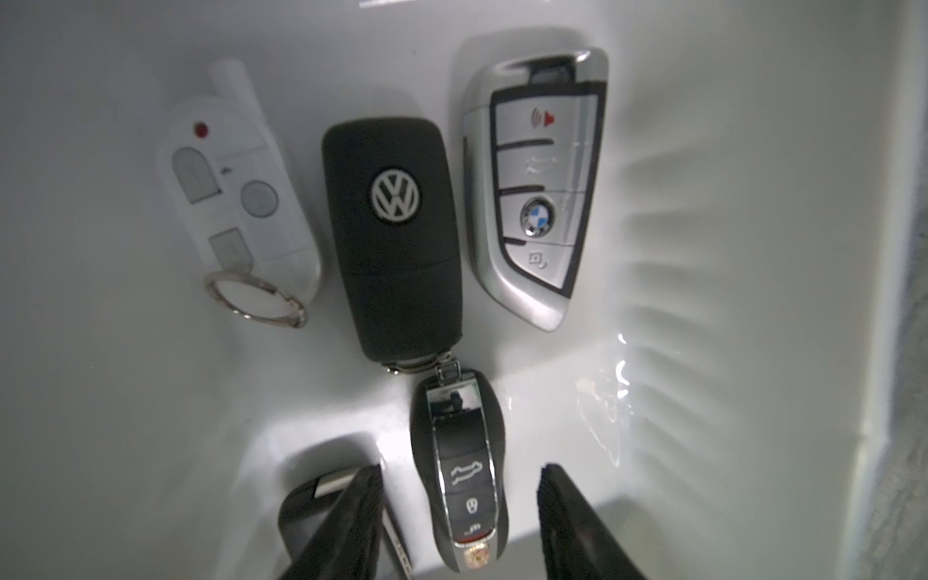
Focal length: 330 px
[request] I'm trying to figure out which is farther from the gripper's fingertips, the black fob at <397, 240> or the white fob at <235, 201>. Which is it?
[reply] the white fob
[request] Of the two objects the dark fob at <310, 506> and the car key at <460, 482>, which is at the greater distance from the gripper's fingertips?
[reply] the dark fob
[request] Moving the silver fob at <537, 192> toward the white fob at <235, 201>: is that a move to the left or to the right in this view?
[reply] left
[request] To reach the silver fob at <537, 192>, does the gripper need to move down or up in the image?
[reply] up
